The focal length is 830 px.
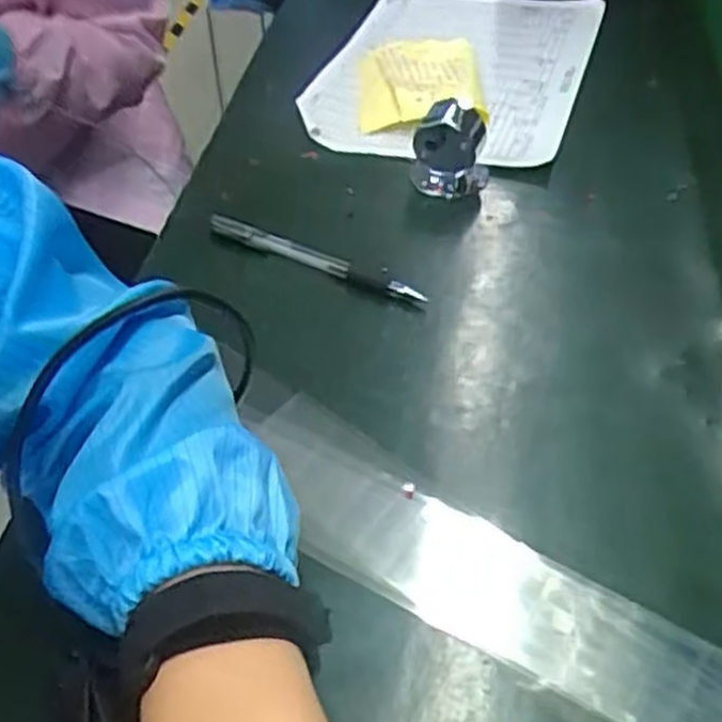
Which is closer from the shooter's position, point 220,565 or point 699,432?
point 220,565

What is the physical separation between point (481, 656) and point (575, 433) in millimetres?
132

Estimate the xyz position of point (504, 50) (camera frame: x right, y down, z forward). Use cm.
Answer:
(13.5, -29.2, 78.5)

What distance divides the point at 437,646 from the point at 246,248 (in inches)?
12.05

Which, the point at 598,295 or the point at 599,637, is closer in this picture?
the point at 599,637

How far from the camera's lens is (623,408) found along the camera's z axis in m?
0.426

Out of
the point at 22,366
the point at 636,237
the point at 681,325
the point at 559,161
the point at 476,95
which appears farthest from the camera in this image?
the point at 476,95

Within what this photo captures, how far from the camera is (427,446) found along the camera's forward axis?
1.353ft

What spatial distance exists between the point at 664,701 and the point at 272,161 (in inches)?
18.22

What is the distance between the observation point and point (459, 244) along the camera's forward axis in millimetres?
534

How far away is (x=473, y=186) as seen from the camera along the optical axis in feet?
1.918

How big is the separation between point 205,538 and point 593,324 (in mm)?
277

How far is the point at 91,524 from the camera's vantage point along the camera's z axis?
279mm

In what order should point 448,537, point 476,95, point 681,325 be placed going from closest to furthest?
1. point 448,537
2. point 681,325
3. point 476,95

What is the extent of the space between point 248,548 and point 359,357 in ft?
0.682

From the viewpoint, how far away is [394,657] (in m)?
0.336

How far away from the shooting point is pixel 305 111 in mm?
687

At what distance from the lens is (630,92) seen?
681 mm

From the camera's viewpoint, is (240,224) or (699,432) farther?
(240,224)

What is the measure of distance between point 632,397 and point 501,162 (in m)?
0.238

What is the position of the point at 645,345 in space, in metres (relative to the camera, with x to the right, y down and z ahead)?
(0.154, -0.008, 0.450)

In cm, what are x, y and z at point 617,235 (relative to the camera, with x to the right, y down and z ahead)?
(16.2, -7.9, 52.6)

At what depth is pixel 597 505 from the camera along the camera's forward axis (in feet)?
1.256
